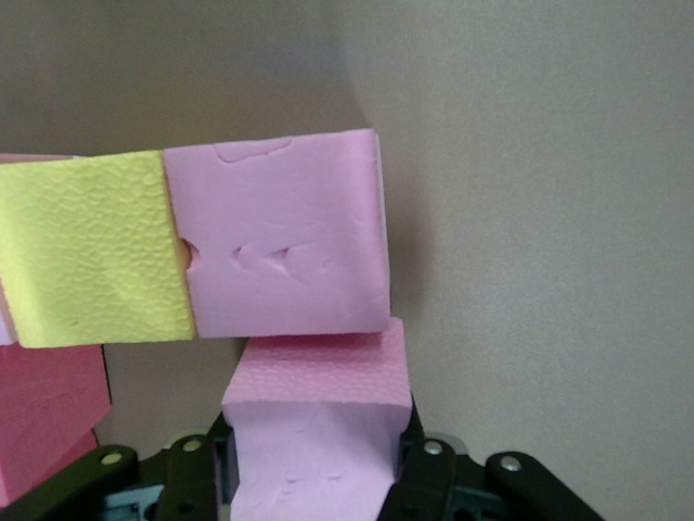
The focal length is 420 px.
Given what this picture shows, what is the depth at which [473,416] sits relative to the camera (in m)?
0.196

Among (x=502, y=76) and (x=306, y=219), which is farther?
(x=502, y=76)

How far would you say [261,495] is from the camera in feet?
0.424

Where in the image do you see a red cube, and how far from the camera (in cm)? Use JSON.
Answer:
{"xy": [49, 407], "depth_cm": 16.9}

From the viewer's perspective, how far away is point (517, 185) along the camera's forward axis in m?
0.167

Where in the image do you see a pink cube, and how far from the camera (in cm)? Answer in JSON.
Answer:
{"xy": [317, 435], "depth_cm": 12.2}

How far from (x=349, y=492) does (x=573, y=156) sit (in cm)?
14.5

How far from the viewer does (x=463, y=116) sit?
163mm

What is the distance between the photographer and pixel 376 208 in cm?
12.0

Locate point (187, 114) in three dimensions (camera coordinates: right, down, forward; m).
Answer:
(-0.068, -0.063, 0.174)

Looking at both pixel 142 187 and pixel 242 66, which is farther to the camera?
pixel 242 66

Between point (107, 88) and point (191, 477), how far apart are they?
16.0cm

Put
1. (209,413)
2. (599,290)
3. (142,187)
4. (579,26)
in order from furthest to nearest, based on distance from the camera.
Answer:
1. (209,413)
2. (599,290)
3. (579,26)
4. (142,187)

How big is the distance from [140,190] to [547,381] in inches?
7.04

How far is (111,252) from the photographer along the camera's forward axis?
0.417 ft

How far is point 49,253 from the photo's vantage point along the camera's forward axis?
12.8cm

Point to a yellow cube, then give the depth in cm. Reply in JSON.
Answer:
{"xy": [92, 253], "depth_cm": 12.8}

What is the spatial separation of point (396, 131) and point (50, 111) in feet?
0.489

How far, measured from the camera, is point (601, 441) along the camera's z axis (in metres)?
0.192

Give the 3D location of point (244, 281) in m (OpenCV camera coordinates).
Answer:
(-0.032, 0.005, 0.128)
